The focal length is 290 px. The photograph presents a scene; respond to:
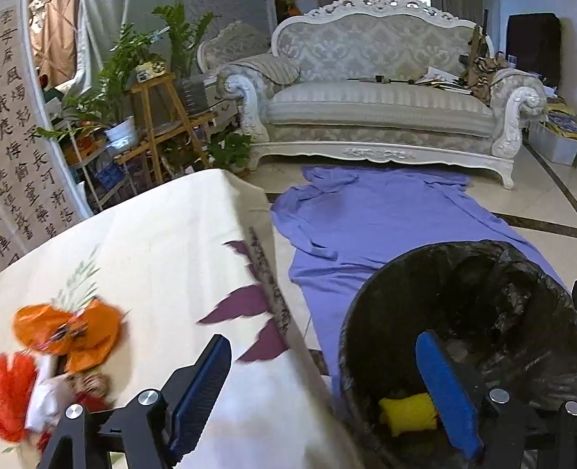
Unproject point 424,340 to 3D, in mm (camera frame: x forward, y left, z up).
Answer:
(97, -52, -40)

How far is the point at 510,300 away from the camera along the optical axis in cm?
26.5

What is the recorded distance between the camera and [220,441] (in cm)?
12.0

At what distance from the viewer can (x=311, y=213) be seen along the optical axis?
1335 millimetres

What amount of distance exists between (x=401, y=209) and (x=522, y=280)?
1.05 metres

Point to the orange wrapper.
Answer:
(70, 333)

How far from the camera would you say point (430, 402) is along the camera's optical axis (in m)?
0.27

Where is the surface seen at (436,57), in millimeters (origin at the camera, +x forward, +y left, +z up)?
(1519, -958, 1262)

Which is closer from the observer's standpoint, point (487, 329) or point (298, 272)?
point (487, 329)

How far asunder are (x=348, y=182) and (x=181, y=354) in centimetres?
143.1

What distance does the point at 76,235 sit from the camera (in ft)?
1.09

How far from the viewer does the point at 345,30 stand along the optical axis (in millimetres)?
1674

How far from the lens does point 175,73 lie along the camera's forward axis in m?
1.18

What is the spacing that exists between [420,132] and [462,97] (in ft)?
1.07

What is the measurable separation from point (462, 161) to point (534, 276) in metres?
1.37

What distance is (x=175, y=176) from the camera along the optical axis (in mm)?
1412

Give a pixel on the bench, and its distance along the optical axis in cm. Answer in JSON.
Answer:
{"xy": [154, 253], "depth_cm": 25.8}

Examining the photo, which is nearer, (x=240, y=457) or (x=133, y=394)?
(x=240, y=457)

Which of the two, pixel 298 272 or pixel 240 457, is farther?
pixel 298 272
